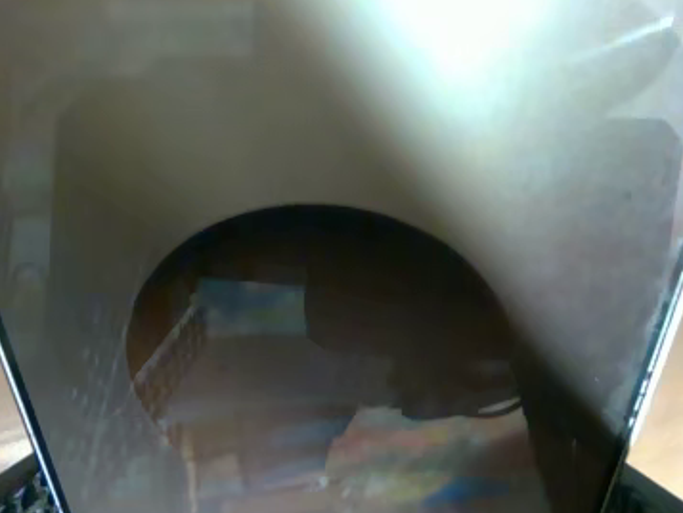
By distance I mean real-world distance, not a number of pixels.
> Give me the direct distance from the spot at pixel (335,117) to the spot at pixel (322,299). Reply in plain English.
It comes to 23 mm.
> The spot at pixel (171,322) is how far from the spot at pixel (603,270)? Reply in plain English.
roughly 54 mm
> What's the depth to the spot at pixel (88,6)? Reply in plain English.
Roughly 61 mm.
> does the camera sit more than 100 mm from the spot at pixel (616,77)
No
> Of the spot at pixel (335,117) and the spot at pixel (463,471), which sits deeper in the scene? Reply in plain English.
The spot at pixel (463,471), by depth.
